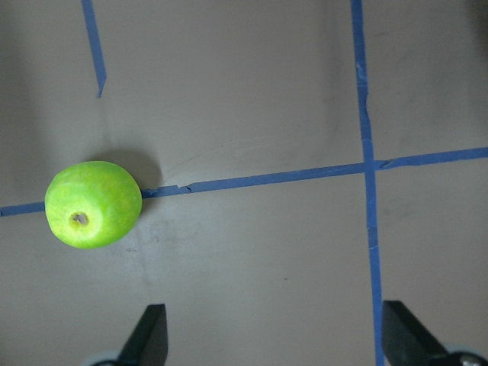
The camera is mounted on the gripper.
hand lateral shift for the apple ... 13.9 centimeters to the left
fingertips to the apple along approach axis ... 13.7 centimeters
